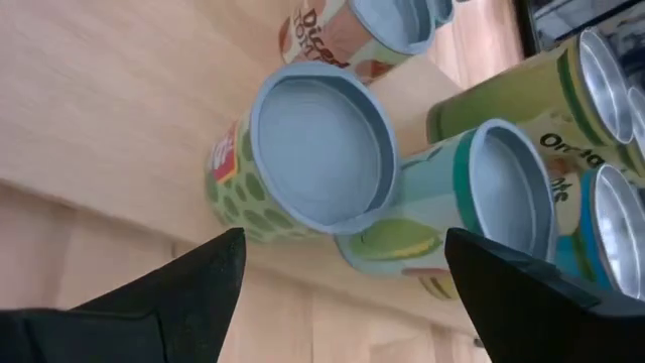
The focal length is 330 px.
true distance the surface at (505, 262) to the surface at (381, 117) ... 74 millimetres
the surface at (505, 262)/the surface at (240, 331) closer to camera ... the surface at (505, 262)
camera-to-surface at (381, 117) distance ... 133 millimetres
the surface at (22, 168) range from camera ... 113 millimetres
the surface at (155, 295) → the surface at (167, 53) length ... 127 millimetres
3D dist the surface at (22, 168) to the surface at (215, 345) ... 96 millimetres
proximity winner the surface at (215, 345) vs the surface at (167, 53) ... the surface at (215, 345)
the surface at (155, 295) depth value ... 61 millimetres
